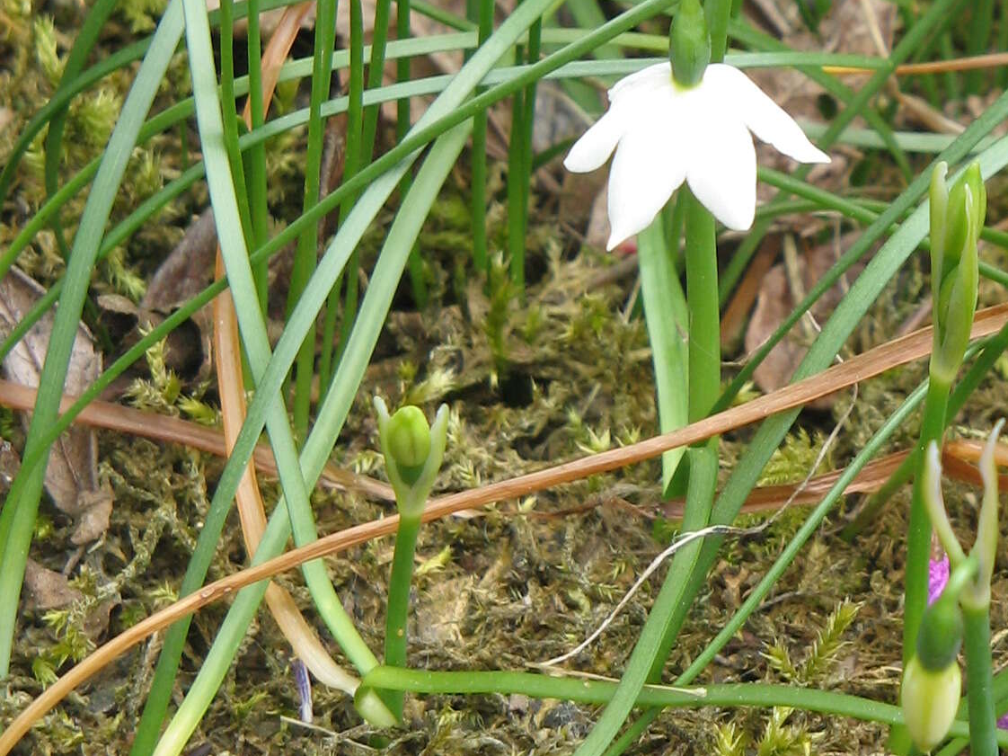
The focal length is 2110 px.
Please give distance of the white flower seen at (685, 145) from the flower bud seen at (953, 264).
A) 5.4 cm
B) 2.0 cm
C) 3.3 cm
B
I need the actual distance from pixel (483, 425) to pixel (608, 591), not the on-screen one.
2.4 cm
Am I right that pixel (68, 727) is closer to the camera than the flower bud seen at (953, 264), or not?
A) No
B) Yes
A
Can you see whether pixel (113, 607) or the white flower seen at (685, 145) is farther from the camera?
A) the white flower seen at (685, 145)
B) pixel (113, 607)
B
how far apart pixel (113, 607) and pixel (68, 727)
1.3 cm
